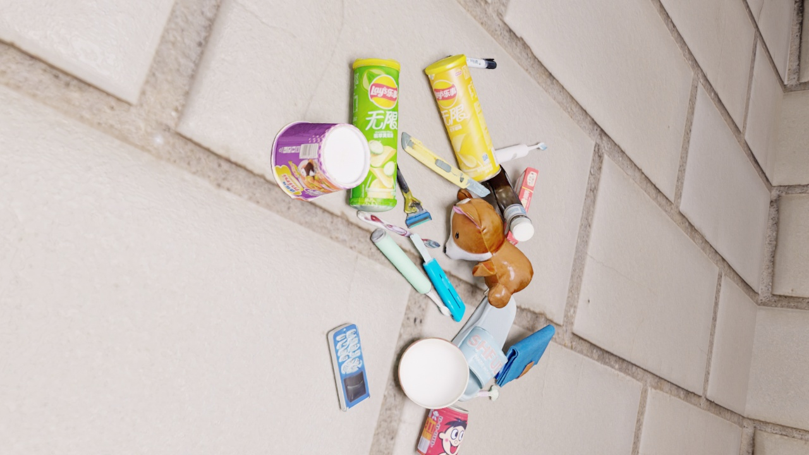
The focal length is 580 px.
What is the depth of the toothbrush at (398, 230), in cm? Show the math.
Opposite edges: (356, 213), (439, 246)
Physical size across the view ~ 14.5 cm
Size in the image = sqrt((439 - 356)**2 + (246 - 213)**2) = 89 px
Depth = focal length * physical size / size in the image = 580 * 14.5 / 89 = 94.5 cm
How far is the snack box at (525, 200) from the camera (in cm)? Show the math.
Opposite edges: (534, 168), (516, 244)
Physical size across the view ~ 15.2 cm
Size in the image = sqrt((534 - 516)**2 + (244 - 168)**2) = 78 px
Depth = focal length * physical size / size in the image = 580 * 15.2 / 78 = 113.0 cm
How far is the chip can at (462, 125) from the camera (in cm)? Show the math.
Opposite edges: (443, 58), (487, 180)
Physical size across the view ~ 22.6 cm
Size in the image = sqrt((487 - 443)**2 + (180 - 58)**2) = 130 px
Depth = focal length * physical size / size in the image = 580 * 22.6 / 130 = 100.8 cm
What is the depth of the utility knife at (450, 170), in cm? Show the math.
Opposite edges: (401, 138), (485, 197)
Physical size across the view ~ 17.3 cm
Size in the image = sqrt((485 - 401)**2 + (197 - 138)**2) = 103 px
Depth = focal length * physical size / size in the image = 580 * 17.3 / 103 = 97.4 cm
